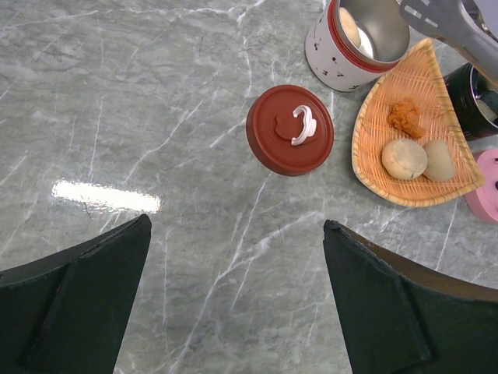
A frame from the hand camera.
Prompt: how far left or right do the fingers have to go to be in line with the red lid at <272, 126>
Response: right by 3.3 cm

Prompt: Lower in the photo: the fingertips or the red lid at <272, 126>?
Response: the fingertips

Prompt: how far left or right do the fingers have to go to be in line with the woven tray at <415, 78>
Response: right by 24.6 cm

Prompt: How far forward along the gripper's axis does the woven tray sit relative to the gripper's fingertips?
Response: approximately 32.5 cm

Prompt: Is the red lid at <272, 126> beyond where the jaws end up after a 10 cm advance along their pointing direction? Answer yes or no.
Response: yes

